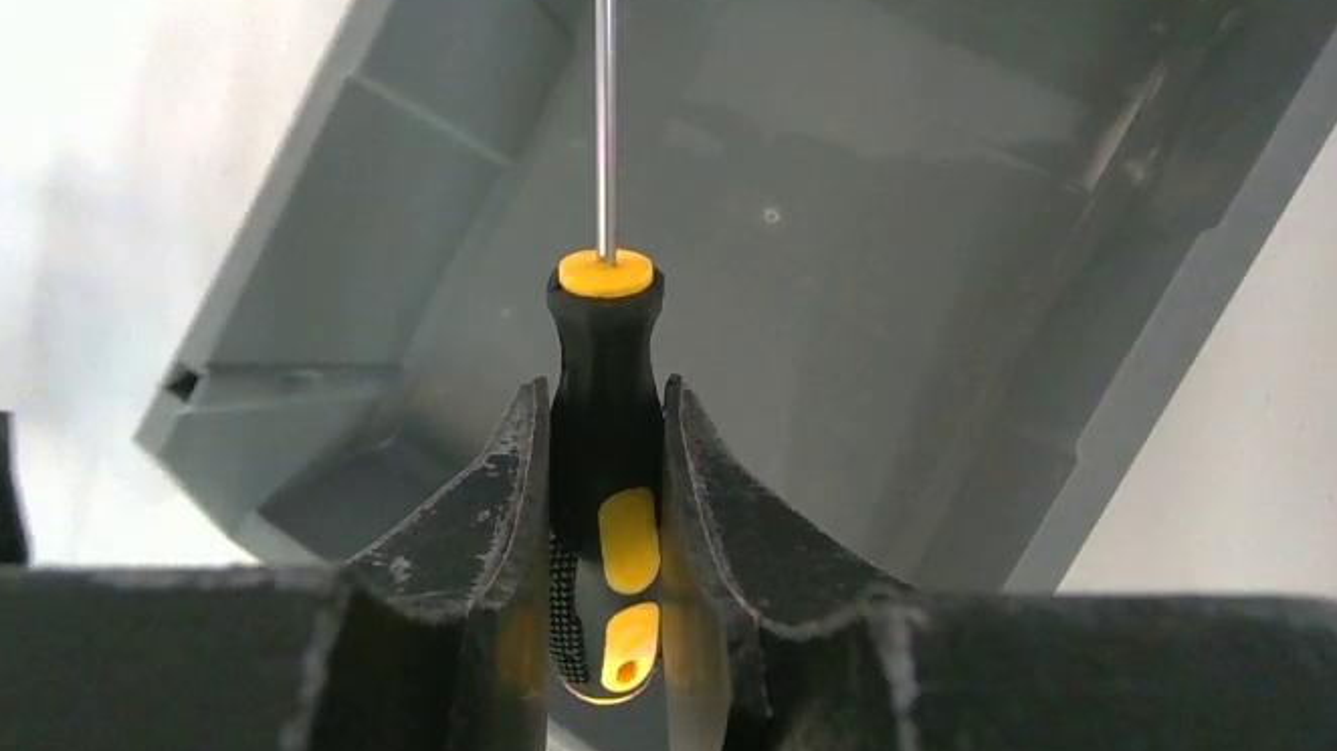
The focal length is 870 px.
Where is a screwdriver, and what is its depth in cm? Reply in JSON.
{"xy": [604, 283], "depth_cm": 12.6}
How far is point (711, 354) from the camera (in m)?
0.428
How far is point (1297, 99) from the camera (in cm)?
23.2
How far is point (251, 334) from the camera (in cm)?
32.7
